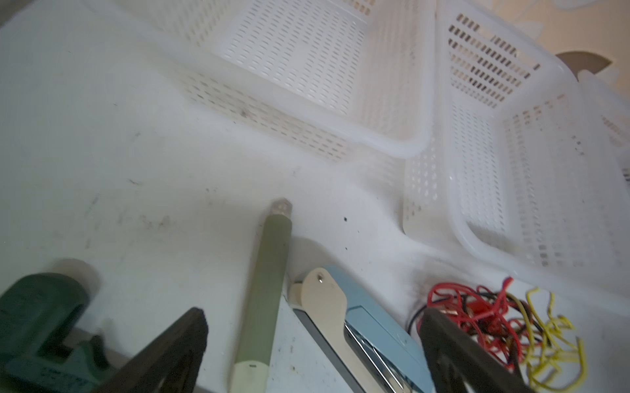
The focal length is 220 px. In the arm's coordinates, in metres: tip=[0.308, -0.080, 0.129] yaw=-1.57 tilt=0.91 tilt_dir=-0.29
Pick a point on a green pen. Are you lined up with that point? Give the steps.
Green pen: pixel (268, 272)
Spot straight below the gripper: (269, 309)
Error right in the image ≈ -0.002 m
Error up in the image ≈ 0.028 m
Image right, in the arm's axes = (cos(yaw), sin(yaw)) = (cos(-1.57), sin(-1.57)) = (0.001, -1.000)
Image up, in the arm's axes = (-sin(yaw), cos(yaw)) = (1.000, 0.001)
Move = error right × image right + error up × image up = -0.002 × (0.001, -1.000) + 0.028 × (1.000, 0.001) = (0.028, 0.002) m
Goal = tip + move = (0.308, -0.080) + (0.028, 0.002) = (0.336, -0.078) m
Distance to move = √(0.028² + 0.002²) = 0.028 m
Lined up (within 0.02 m)? 0.028 ≥ 0.02, so no
